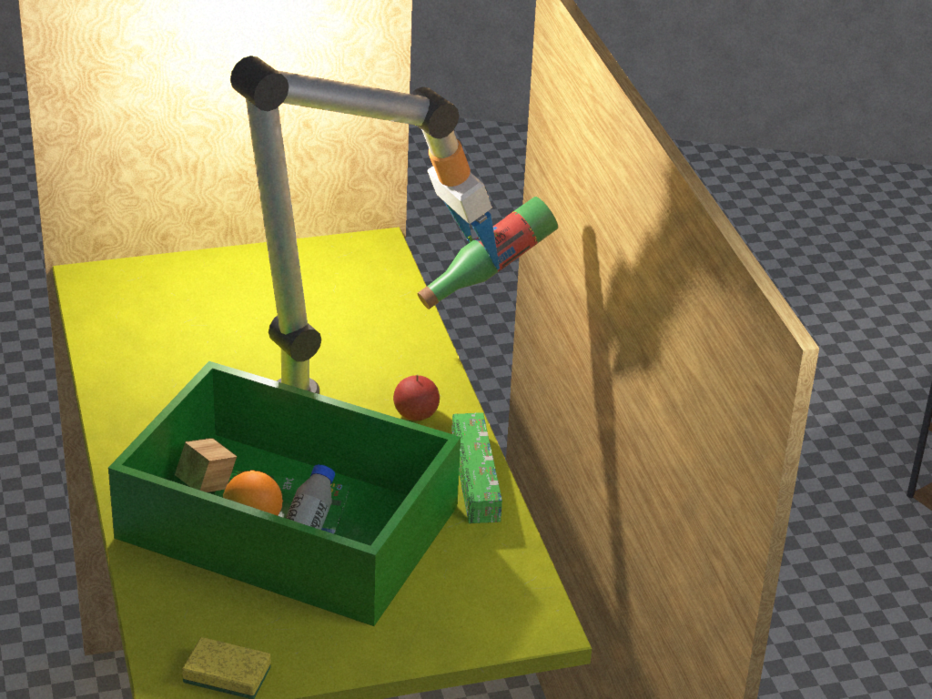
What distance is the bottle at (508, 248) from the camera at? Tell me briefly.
Close to 2.93 m.
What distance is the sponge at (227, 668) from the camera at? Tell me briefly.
Close to 2.39 m.
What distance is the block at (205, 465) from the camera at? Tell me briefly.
Close to 2.63 m.
